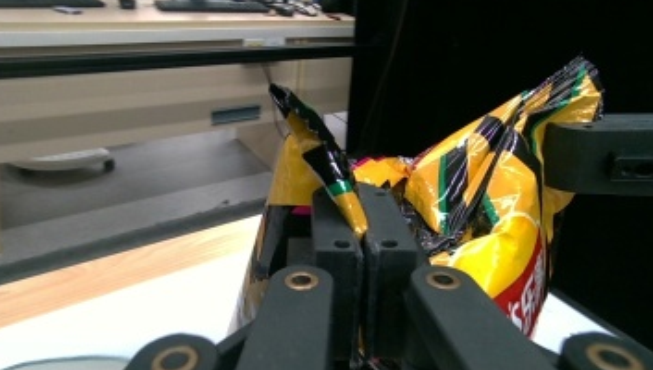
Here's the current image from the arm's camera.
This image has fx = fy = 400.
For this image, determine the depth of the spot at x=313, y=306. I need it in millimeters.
62 mm
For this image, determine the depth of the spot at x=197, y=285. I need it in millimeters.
476 mm
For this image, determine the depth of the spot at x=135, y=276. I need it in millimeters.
497 mm
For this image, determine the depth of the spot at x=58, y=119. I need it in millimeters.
1248 mm
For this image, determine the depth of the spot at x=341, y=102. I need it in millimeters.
1846 mm
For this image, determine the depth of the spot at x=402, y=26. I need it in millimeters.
1367 mm
